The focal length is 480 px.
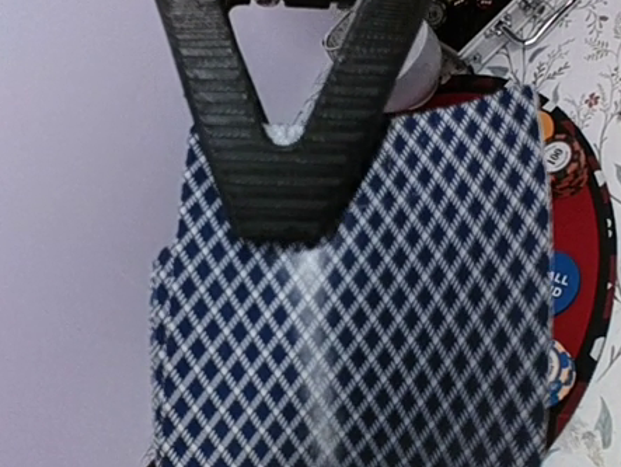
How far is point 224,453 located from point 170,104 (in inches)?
23.66

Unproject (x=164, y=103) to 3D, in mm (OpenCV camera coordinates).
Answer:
(-194, -172, 599)

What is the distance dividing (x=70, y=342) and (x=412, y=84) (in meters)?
0.50

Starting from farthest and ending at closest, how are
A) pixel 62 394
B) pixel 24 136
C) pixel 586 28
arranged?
pixel 62 394, pixel 24 136, pixel 586 28

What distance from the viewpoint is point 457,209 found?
2.62 inches

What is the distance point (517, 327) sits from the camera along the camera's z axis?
0.06m

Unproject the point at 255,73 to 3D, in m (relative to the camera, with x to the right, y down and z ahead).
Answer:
(-0.081, -0.236, 0.677)

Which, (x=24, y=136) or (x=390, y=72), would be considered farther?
(x=24, y=136)

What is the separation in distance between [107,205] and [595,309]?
1.751ft

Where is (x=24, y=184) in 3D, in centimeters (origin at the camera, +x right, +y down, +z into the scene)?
(-34.2, -5.6, 50.0)

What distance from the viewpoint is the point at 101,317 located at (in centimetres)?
56.1

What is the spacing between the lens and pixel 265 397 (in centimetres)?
6.8

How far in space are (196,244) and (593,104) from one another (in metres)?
0.38

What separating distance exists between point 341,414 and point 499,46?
48.4cm

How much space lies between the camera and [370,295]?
0.07 m

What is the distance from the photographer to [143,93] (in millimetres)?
581

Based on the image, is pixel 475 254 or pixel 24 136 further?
pixel 24 136

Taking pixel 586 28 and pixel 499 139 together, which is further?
pixel 586 28

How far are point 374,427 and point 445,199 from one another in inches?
1.33

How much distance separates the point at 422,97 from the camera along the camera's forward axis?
0.48 metres

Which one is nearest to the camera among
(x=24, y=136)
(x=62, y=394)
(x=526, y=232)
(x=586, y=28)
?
(x=526, y=232)

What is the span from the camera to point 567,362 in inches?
9.97

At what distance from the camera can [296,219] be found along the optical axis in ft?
0.24
